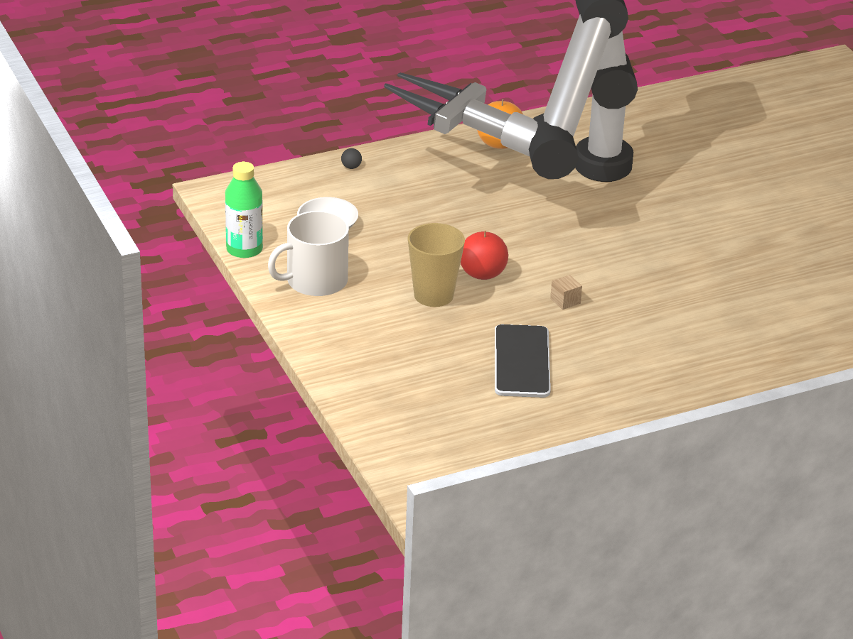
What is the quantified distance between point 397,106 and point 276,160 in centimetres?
34.0

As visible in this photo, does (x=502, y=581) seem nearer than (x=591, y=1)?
Yes

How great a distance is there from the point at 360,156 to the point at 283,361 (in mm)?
490

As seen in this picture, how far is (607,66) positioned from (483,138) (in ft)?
0.829

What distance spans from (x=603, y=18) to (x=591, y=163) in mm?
253

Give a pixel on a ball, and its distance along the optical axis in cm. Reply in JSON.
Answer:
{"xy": [351, 158], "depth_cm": 362.2}

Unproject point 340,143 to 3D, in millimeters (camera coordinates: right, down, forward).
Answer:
(-183, -372, 4992)

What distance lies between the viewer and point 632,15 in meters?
5.488

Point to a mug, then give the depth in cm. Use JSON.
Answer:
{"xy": [315, 253], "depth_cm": 332.7}

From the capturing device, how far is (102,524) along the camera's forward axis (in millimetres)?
2864

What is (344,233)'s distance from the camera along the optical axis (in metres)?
3.378

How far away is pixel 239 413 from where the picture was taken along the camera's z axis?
4.244m

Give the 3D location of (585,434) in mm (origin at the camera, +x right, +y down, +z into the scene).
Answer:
(211, 153, 3137)

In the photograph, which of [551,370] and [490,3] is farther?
[490,3]

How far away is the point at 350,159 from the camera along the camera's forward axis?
3622mm

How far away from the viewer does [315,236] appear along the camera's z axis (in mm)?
3411

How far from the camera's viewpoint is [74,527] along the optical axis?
3027mm

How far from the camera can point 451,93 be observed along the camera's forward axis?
3.514m
